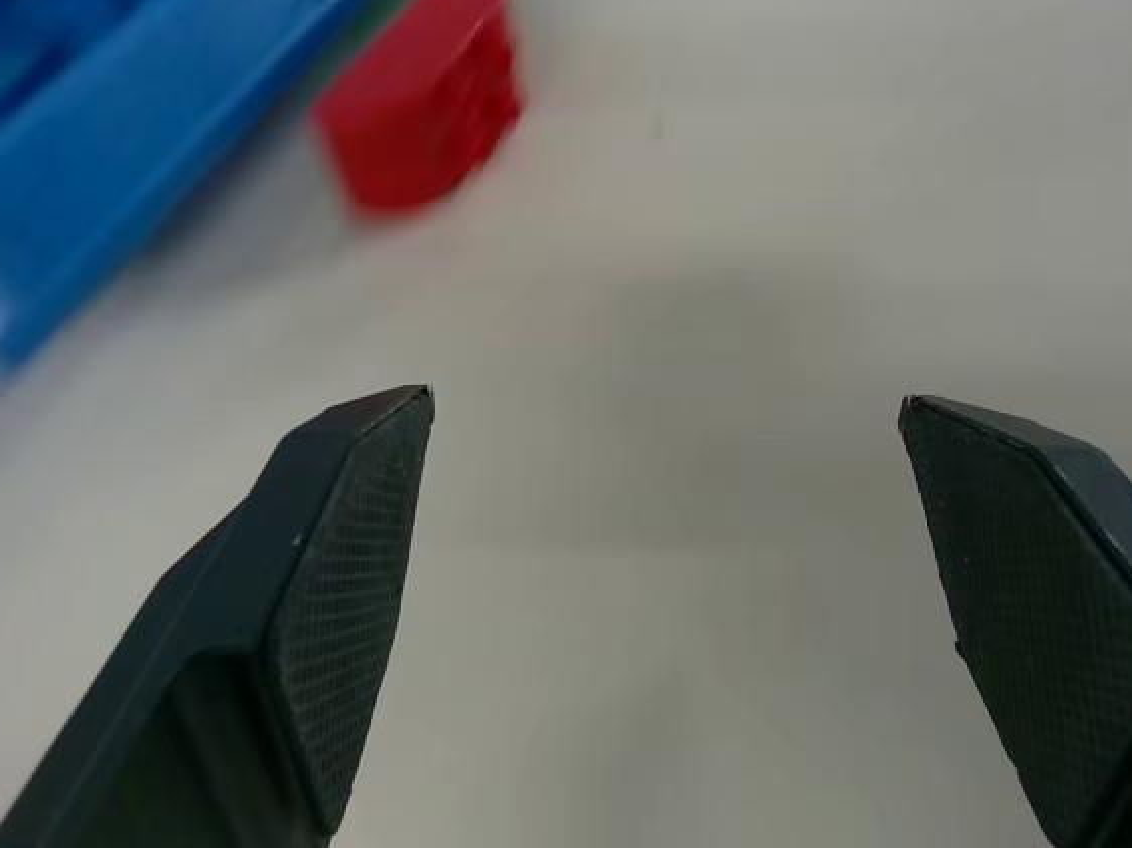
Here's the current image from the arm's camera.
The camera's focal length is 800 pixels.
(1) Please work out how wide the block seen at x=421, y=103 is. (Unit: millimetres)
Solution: 36
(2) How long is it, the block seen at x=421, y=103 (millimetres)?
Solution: 57
